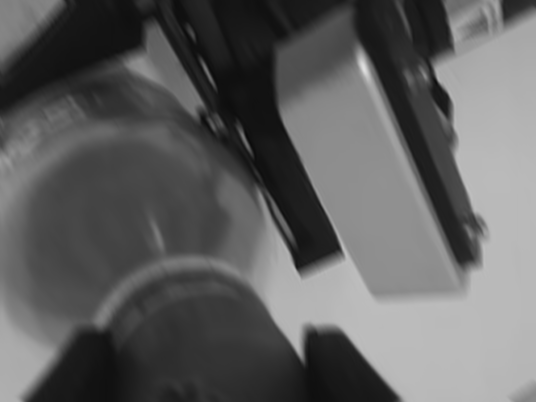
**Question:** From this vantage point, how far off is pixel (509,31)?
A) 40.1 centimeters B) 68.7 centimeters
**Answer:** A

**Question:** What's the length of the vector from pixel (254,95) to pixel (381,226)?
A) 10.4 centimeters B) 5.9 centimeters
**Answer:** B

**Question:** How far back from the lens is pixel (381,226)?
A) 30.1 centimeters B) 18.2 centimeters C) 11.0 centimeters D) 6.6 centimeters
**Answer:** B

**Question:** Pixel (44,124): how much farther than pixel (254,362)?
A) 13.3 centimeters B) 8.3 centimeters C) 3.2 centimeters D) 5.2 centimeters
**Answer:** B

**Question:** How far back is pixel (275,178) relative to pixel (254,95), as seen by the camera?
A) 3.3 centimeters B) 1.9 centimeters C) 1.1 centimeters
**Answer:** A

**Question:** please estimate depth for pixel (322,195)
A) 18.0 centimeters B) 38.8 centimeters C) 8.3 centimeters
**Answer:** A

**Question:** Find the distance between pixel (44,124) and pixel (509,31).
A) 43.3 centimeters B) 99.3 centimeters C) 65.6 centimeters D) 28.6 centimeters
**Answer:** D

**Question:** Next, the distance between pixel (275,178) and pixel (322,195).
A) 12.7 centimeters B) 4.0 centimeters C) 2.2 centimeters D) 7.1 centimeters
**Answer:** D

